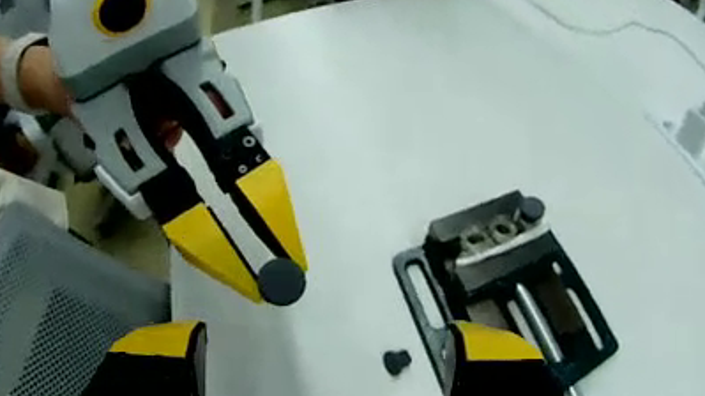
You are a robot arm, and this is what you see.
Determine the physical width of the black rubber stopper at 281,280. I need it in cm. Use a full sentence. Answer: The real-world width of the black rubber stopper at 281,280 is close to 1.7cm.
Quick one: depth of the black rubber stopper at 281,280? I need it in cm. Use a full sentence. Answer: Relative to the camera, the black rubber stopper at 281,280 sits at a depth of 13.3cm.
